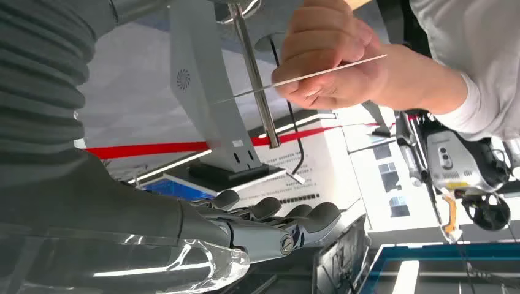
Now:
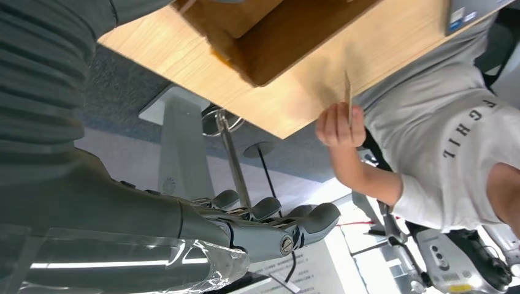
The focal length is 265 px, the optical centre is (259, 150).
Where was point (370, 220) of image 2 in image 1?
[374, 122]
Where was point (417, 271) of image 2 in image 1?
[419, 169]
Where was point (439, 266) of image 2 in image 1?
[442, 165]
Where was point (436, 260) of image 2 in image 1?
[441, 160]
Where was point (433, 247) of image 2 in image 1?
[442, 148]
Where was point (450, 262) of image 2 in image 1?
[454, 162]
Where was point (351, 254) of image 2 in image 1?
[349, 152]
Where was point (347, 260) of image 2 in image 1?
[345, 157]
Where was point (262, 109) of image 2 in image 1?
out of view
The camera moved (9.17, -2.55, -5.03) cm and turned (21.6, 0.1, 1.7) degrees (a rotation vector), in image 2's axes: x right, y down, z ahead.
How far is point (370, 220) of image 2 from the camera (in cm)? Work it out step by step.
Match in image 1: (374, 122)
Lens distortion: small
With the camera's turn undone = (374, 122) rotated by (-21.6, -0.1, -1.7) degrees = (377, 220)
Shift in x = 377 - 370 = 7 px, too small to triangulate
Depth: about 344.4 cm
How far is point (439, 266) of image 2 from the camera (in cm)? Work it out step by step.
Match in image 1: (442, 165)
Lens distortion: small
With the camera's turn undone = (442, 165) rotated by (-21.6, -0.1, -1.7) degrees = (461, 266)
Shift in x = 461 - 439 = 22 px
Pixels from centre = 461 - 259 = 202 px
Depth = (focal length * move right - pixels from centre * move ahead) / shift = (265 * 9.17 - 202 * (-5.03)) / 22 = (2430.05 - (-1016.06)) / 22 = 3446.11 / 22 = 156.6 cm
